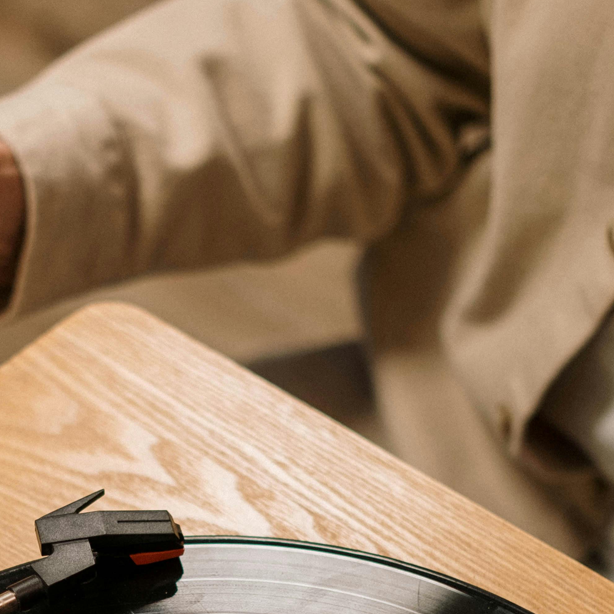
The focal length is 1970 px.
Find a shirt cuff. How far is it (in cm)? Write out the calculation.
Location: (64, 191)
Edges: (42, 78), (78, 292)
Span in the image = √((78 - 42)² + (292 - 78)²) = 217 px
Physical span ≈ 8.3 cm
Depth = focal length · physical span / span in the image = 1970 · 8.3 / 217 = 75.4 cm
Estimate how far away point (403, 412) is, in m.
0.822
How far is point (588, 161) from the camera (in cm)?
70.7
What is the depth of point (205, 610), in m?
0.589
